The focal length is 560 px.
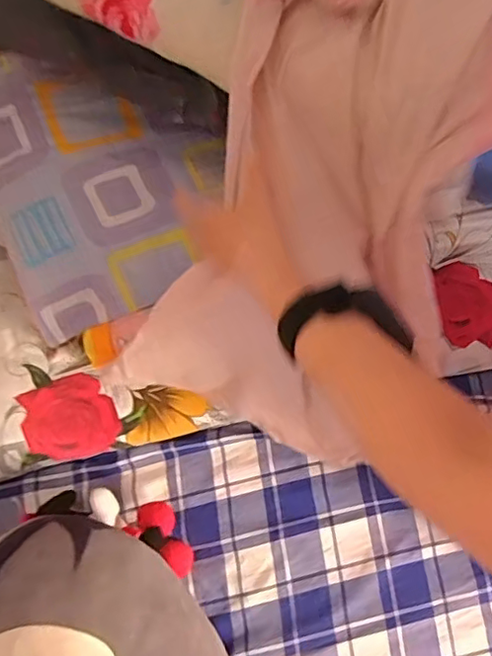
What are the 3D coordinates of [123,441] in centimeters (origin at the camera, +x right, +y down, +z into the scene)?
(-15.6, 15.7, 83.3)

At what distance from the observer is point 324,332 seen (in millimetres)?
372

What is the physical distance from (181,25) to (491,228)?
53.7 centimetres

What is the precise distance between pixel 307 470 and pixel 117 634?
1.014 feet

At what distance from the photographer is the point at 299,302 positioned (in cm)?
38.8

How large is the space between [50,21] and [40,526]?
1.965ft

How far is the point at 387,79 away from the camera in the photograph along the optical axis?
0.52m

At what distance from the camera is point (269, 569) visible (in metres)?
0.77

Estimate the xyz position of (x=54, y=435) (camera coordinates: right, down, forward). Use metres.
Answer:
(-0.242, 0.144, 0.829)

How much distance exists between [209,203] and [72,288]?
8.62 inches

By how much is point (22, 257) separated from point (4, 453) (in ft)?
0.87

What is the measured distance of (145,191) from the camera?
814 millimetres

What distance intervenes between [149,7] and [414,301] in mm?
426

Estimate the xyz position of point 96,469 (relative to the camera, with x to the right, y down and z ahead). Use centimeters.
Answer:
(-19.6, 20.0, 85.6)

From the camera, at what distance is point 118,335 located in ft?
2.69

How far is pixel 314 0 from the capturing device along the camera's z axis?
547 millimetres

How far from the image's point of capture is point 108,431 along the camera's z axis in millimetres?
836

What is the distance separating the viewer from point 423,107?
527 mm
